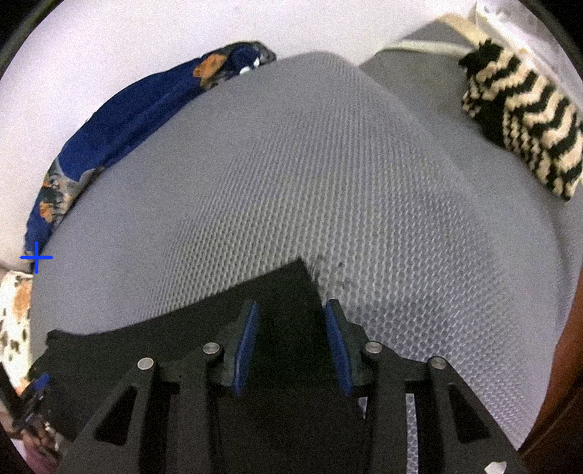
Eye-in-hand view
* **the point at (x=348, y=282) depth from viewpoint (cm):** 13.8
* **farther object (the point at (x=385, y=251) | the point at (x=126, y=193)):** point at (x=126, y=193)
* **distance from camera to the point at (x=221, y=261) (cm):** 16.9
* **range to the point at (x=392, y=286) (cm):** 12.9
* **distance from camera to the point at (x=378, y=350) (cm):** 7.6
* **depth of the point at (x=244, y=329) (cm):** 9.4
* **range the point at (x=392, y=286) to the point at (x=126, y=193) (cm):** 35.9
